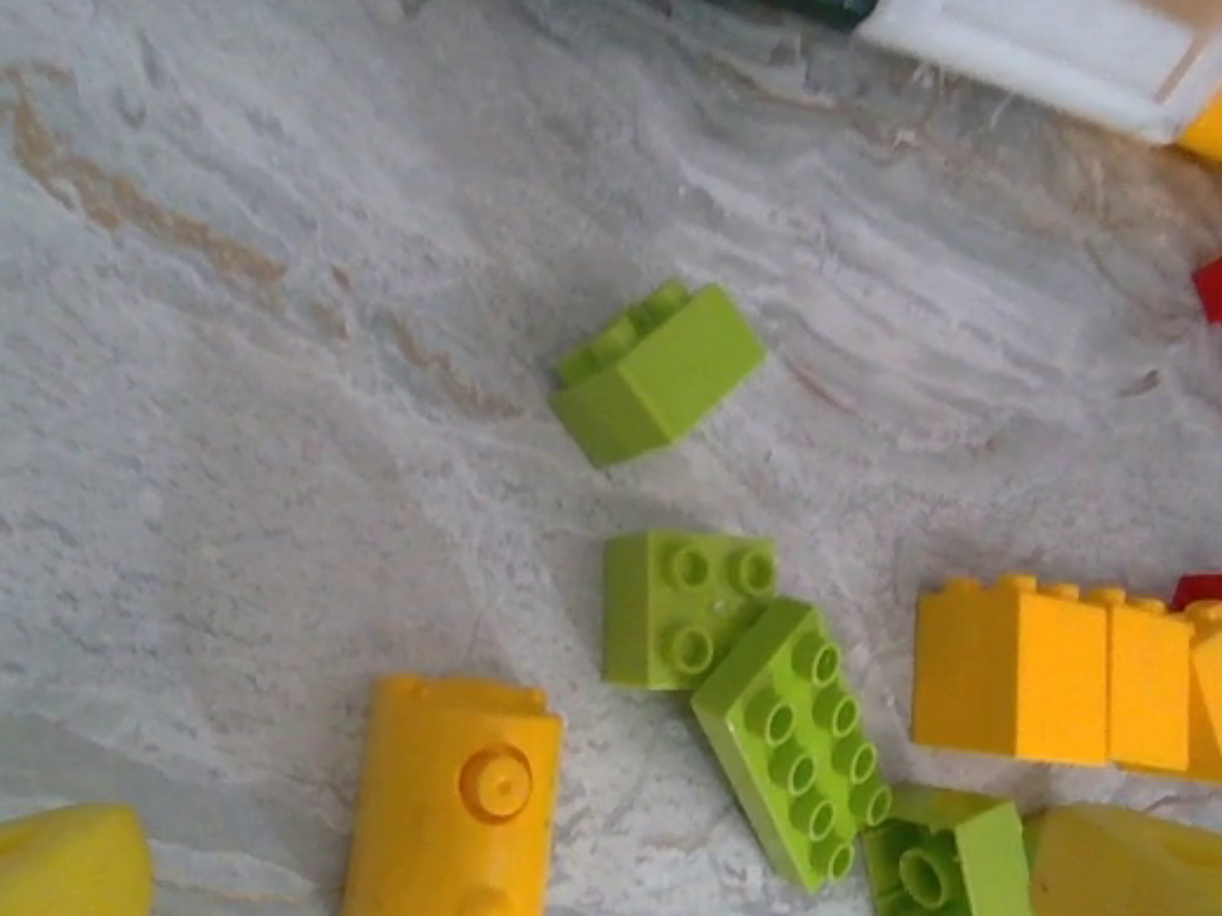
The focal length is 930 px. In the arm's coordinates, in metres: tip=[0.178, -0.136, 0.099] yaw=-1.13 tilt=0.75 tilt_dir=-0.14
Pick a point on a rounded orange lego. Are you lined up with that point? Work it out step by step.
Rounded orange lego: at (453, 827)
Where the gripper would land if lowered straight down: (401, 778)
Gap right in the picture ≈ 0.007 m
Gap up in the picture ≈ -0.008 m
Picture right, in the arm's axes = (cos(yaw), sin(yaw)) = (cos(-1.13), sin(-1.13)) = (0.427, -0.904)
Picture up, in the arm's axes = (-sin(yaw), cos(yaw)) = (0.904, 0.427)
Move = gap right × picture right + gap up × picture up = 0.007 × (0.427, -0.904) + (-0.008) × (0.904, 0.427) = (-0.004, -0.010) m
Target = tip + move = (0.178, -0.136) + (-0.004, -0.010) = (0.174, -0.146) m
Length of the move = √((-0.004)² + (-0.010)²) = 0.011 m
Lined up (within 0.02 m)? 0.011 < 0.02, so yes
